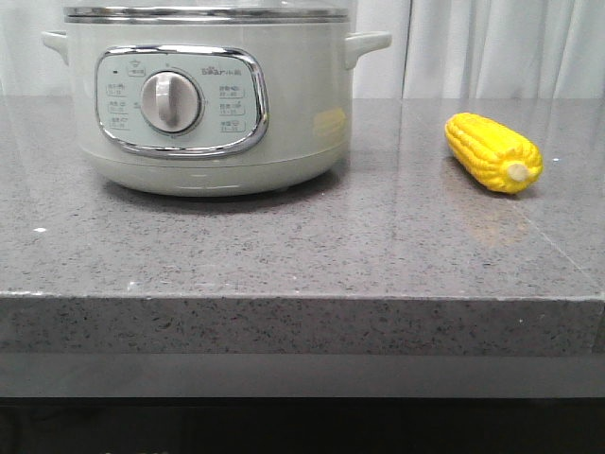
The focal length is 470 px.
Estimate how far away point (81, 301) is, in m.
0.255
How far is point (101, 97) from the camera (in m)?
0.325
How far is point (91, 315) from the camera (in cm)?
25.7
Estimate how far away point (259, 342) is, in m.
0.264
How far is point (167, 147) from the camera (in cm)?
31.8
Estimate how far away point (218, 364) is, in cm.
29.4
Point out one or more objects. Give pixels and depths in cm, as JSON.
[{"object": "yellow corn cob", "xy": [497, 157], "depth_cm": 36.6}, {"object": "pale green electric cooking pot", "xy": [165, 109], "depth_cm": 29.7}, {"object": "white pleated curtain", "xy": [437, 49], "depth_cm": 81.3}]
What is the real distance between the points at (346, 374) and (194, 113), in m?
0.197
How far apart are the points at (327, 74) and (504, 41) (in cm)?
57.6
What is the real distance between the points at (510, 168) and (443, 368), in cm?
16.9
